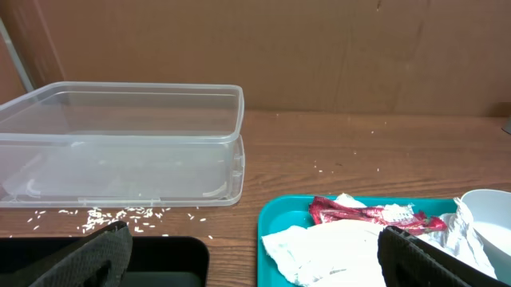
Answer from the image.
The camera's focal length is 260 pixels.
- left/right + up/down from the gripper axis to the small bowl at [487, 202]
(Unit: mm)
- Right by 277 millimeters / down by 126 millimeters.
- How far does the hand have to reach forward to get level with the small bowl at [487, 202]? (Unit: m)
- 0.176 meters.
